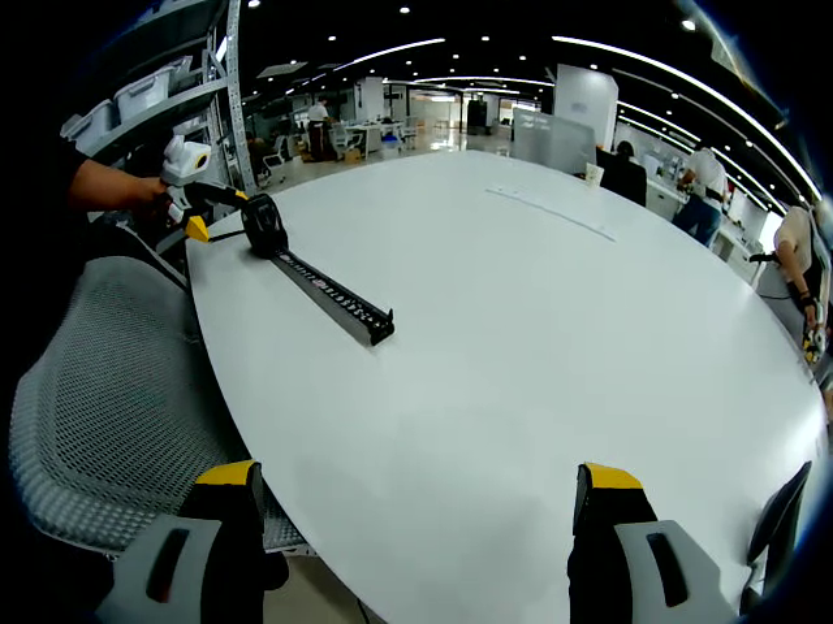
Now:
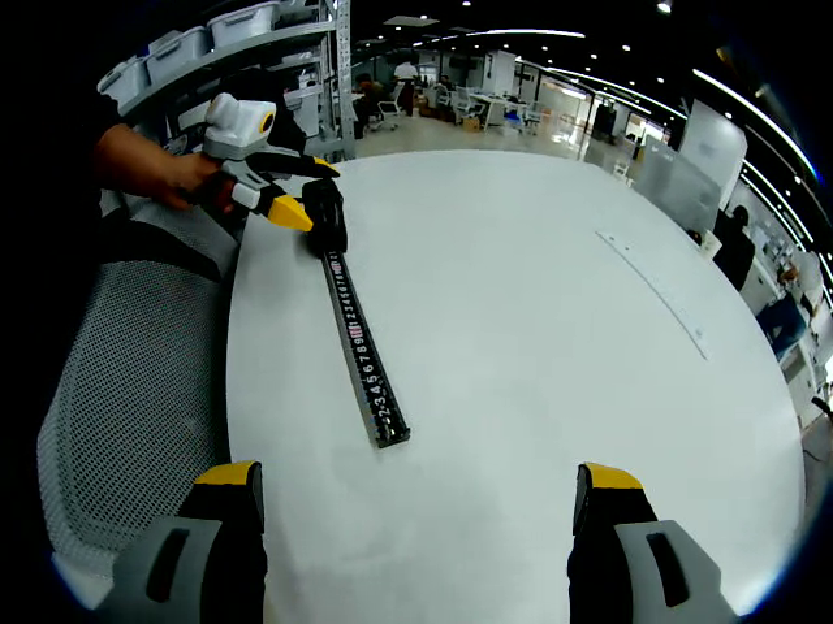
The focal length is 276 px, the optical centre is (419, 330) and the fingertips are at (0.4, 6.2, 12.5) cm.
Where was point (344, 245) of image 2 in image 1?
[285, 243]
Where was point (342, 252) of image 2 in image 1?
[286, 248]
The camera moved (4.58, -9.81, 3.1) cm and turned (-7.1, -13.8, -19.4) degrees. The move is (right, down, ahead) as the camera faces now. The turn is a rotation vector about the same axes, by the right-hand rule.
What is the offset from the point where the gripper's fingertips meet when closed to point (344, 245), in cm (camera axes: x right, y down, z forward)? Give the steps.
Match in image 1: (285, 243)
Lens distortion: too large to triangulate
Depth: about 31.2 cm
Right of the camera: about -9.0 cm
Down from the camera: about -10.3 cm
From the fingertips = (right, down, depth) - fingertips = (-9.0, -10.3, 31.2) - (0.4, 6.2, 12.5) = (-9.4, -16.5, 18.7) cm
Between the fingers? no
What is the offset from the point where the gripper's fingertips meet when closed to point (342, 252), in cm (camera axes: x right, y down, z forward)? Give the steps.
Match in image 1: (286, 248)
Lens distortion: too large to triangulate
Depth: about 31.3 cm
Right of the camera: about -9.2 cm
Down from the camera: about -9.3 cm
From the fingertips = (right, down, depth) - fingertips = (-9.2, -9.3, 31.3) - (0.4, 6.2, 12.5) = (-9.6, -15.5, 18.8) cm
Between the fingers? no
